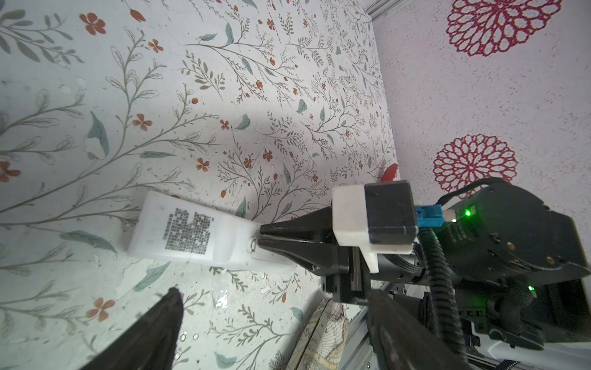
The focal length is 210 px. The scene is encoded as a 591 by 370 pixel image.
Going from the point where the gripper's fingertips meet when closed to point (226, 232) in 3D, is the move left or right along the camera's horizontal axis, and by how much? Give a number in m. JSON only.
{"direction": "left", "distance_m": 0.050}

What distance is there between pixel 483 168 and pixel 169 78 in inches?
29.70

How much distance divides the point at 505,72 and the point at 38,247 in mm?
872

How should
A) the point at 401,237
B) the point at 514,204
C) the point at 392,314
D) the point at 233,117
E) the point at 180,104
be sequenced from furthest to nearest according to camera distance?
the point at 233,117 → the point at 180,104 → the point at 514,204 → the point at 401,237 → the point at 392,314

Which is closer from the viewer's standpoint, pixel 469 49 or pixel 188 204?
pixel 188 204

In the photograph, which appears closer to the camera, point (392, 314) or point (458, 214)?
point (392, 314)

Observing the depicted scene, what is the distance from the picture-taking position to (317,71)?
399 mm

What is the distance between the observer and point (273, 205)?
276 millimetres

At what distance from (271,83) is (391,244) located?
265mm

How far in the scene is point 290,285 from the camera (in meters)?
0.276

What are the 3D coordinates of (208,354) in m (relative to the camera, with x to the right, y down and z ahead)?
(-0.065, 0.151, 0.196)

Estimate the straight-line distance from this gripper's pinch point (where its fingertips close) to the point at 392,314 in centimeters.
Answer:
4.7

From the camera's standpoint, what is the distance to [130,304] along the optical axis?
162 millimetres

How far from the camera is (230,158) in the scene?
0.241 meters

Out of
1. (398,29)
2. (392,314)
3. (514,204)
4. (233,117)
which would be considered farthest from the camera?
(398,29)

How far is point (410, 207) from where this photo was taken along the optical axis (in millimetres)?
113

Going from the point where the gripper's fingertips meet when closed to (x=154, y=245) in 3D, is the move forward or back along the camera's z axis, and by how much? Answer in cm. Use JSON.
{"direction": "forward", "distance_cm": 6.9}

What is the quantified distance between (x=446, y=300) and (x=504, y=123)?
2.228ft

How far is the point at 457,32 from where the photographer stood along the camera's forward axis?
1.872 feet

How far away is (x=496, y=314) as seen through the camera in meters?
0.184

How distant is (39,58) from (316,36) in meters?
0.413

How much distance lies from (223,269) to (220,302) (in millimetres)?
29

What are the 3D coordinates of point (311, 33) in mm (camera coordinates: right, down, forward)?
(65, -272, 403)

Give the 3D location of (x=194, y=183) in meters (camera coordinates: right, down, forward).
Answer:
(-0.084, 0.000, 0.209)

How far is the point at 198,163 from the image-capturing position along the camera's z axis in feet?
0.703

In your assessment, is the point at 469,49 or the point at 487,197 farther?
the point at 469,49

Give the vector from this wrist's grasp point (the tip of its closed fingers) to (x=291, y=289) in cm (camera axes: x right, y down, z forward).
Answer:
(1.8, 8.3, 18.2)
